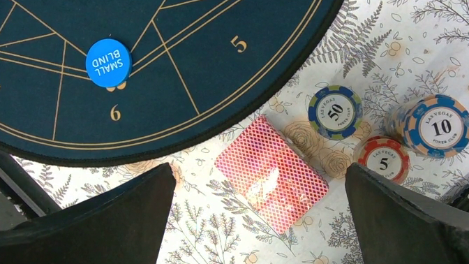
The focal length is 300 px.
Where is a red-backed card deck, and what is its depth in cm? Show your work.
Pixel: (266, 171)
Endpoints: (236, 138), (305, 212)
Size in the image = √((305 − 236)² + (212 − 138)²) = 101 px
True size ≈ 9.2 cm
Distance = focal length × true size / size in the image = 300 × 9.2 / 101 = 27.3 cm
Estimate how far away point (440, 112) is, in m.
0.20
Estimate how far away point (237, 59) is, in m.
0.30
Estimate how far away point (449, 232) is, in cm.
6.7
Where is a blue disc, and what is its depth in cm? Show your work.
Pixel: (108, 62)
Endpoints: (108, 38), (108, 87)
Size in the image = 87 − 38 = 49 px
True size ≈ 5.0 cm
Distance = focal length × true size / size in the image = 300 × 5.0 / 49 = 30.6 cm
